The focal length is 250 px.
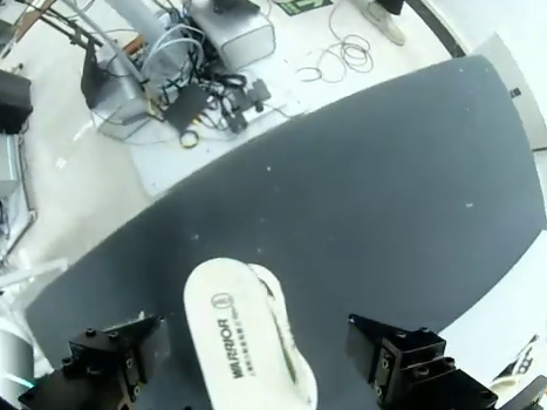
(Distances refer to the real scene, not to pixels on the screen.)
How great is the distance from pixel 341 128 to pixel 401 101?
0.344ft

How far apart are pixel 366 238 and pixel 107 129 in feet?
3.187

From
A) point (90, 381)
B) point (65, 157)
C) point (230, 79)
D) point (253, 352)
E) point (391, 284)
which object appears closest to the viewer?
point (90, 381)

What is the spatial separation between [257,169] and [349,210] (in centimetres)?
12.3

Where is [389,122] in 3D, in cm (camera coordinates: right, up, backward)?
(15.4, 11.3, -29.2)

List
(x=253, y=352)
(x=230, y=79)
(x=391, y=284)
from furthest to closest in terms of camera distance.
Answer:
(x=230, y=79)
(x=391, y=284)
(x=253, y=352)

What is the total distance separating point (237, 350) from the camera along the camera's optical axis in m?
0.159

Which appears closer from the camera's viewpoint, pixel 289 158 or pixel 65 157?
pixel 289 158

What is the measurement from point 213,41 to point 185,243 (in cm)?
81.4

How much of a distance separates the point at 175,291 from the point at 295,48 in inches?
46.16

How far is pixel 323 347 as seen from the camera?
296 millimetres

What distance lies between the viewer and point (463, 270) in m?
0.288

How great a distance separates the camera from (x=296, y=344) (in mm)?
298

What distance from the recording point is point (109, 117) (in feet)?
2.436

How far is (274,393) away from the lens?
0.147 meters

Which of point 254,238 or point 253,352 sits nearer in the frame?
point 253,352

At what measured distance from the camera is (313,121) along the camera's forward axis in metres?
0.297

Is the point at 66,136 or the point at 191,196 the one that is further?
the point at 66,136

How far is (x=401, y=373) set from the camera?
0.054m

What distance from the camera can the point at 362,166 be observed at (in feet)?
0.966

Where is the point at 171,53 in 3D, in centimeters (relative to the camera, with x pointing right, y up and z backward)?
(-37.7, 60.9, -78.0)

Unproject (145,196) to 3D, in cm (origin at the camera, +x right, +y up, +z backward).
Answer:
(-57.1, 5.1, -101.3)

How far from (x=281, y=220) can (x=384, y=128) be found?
0.183m
